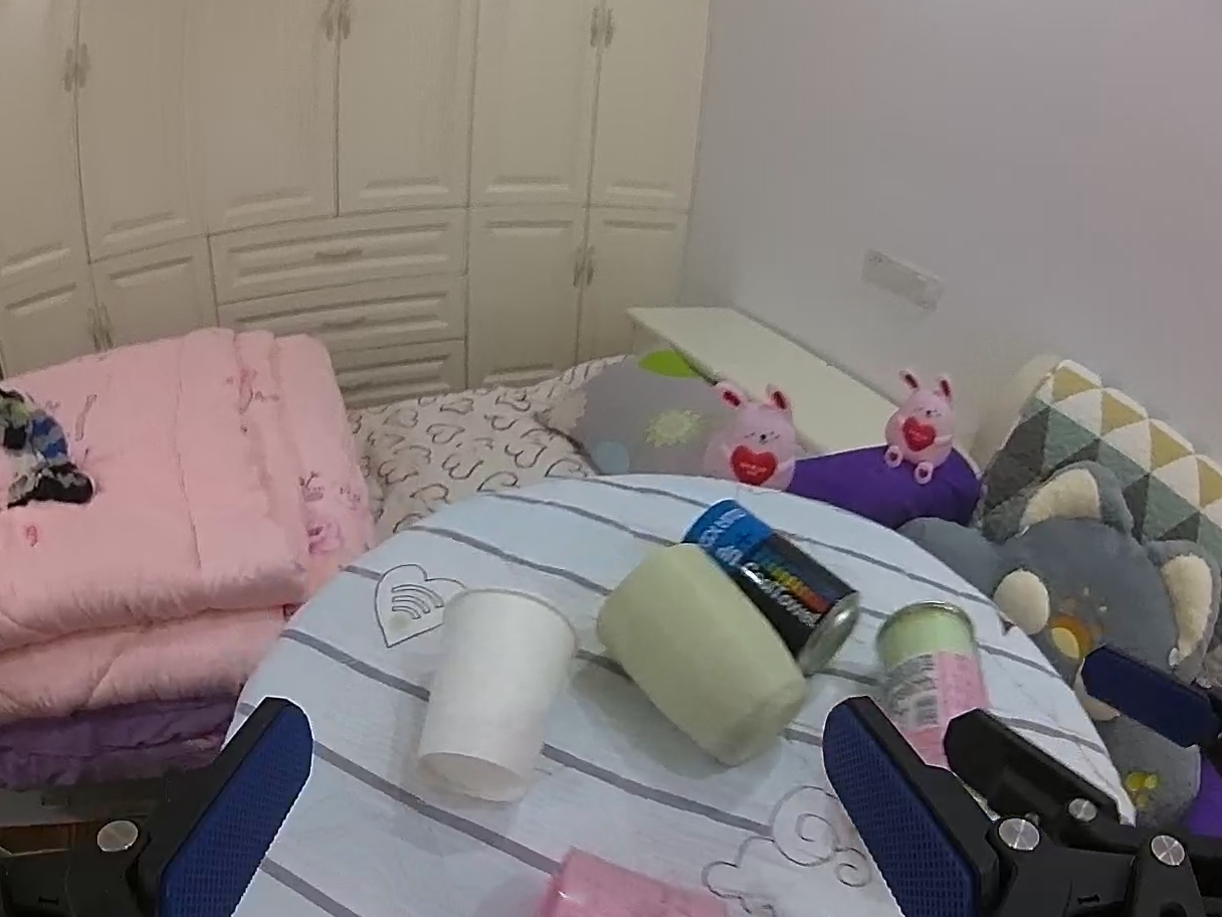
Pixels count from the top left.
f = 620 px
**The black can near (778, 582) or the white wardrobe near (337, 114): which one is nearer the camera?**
the black can

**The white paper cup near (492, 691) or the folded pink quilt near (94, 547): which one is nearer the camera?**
the white paper cup

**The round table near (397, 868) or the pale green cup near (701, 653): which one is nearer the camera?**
the round table

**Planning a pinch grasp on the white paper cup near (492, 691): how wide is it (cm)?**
5.8 centimeters

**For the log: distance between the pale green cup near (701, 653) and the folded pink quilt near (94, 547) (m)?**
0.732 meters

